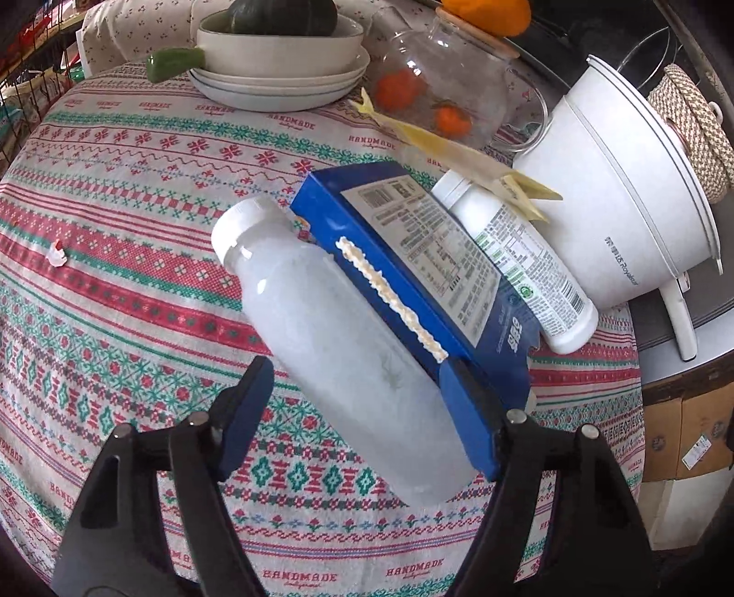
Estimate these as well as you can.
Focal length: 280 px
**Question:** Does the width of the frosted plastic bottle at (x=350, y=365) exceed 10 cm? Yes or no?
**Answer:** no

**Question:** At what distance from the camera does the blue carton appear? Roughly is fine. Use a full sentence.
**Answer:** The image puts the blue carton at a depth of 12 cm.

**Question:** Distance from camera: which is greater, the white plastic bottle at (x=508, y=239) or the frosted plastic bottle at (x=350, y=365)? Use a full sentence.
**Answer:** Between the white plastic bottle at (x=508, y=239) and the frosted plastic bottle at (x=350, y=365), the one lying at greater depth is the white plastic bottle.

